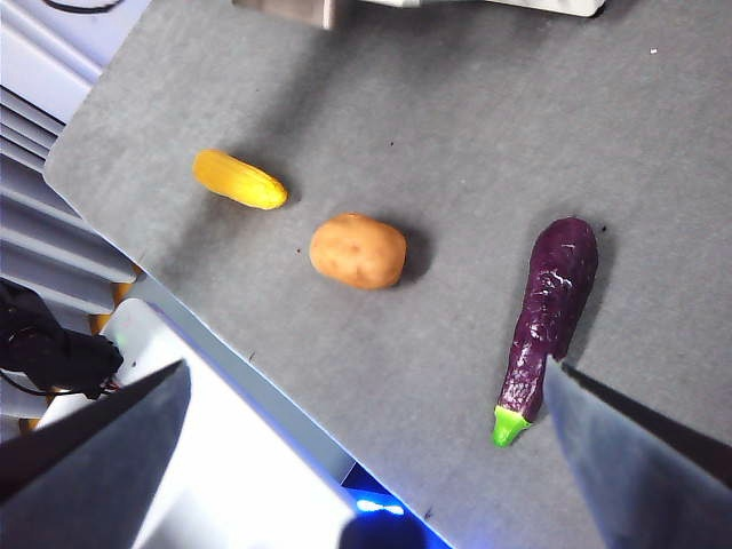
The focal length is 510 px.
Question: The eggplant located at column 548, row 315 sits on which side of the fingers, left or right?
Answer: right

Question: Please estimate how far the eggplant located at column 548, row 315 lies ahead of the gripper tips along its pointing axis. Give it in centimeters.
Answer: 20.1

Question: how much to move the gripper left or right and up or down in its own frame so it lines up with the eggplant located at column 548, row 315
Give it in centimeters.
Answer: right: 11.8, then down: 8.1

